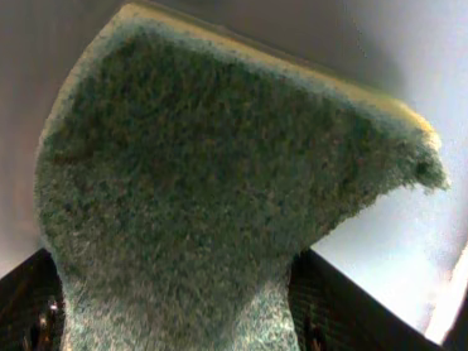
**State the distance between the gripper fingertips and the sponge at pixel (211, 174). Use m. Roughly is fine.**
0.03 m

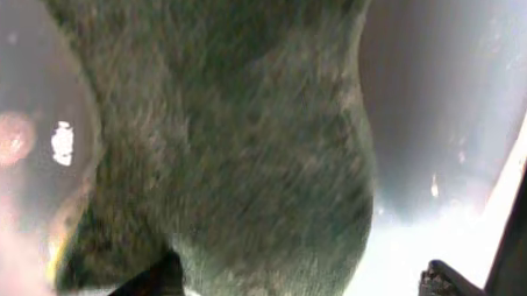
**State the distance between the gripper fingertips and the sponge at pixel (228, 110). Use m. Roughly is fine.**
0.05 m

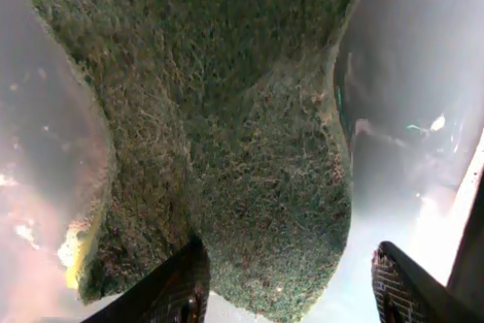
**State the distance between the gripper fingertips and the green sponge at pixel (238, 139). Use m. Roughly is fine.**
0.04 m

